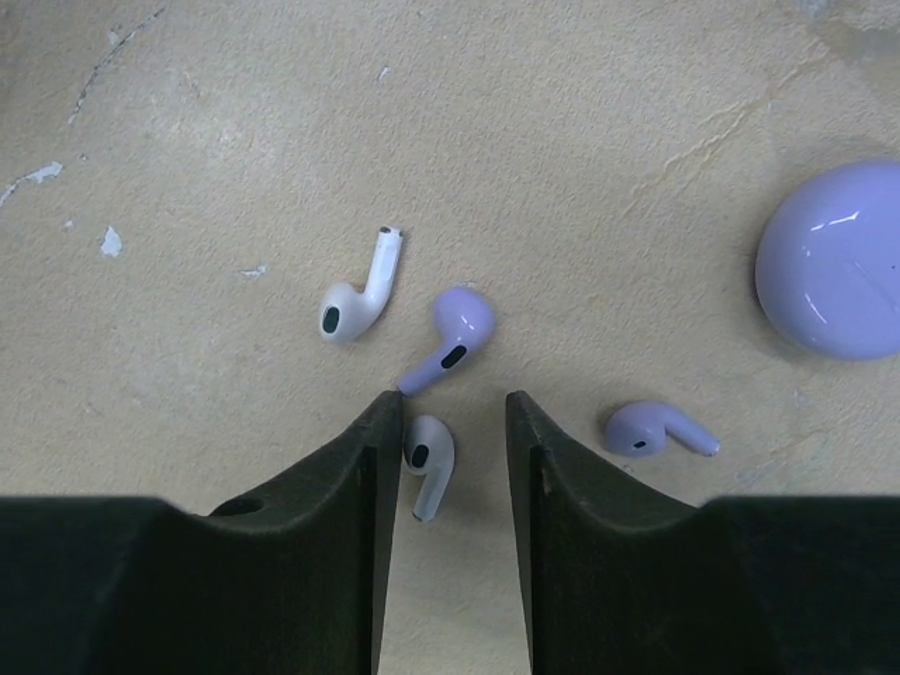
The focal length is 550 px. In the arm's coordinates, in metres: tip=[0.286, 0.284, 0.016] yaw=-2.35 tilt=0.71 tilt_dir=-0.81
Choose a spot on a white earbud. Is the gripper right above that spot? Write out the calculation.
White earbud: pixel (348, 310)
Spot straight below the gripper: (454, 399)
Gap right in the image ~ -0.026 m
Gap up in the image ~ 0.028 m
Image right, in the arm's axes = (cos(yaw), sin(yaw)) = (cos(-2.35), sin(-2.35)) = (-0.703, -0.711)
Image up, in the arm's axes = (-sin(yaw), cos(yaw)) = (0.711, -0.703)
Move = gap right * image right + gap up * image up = -0.026 * (-0.703, -0.711) + 0.028 * (0.711, -0.703) = (0.038, -0.001) m
New position = tip + move = (0.286, 0.284) + (0.038, -0.001) = (0.324, 0.283) m
Distance to move = sqrt(0.038**2 + (-0.001)**2) = 0.038 m
Lined up (within 0.02 m)? 0.038 >= 0.02, so no
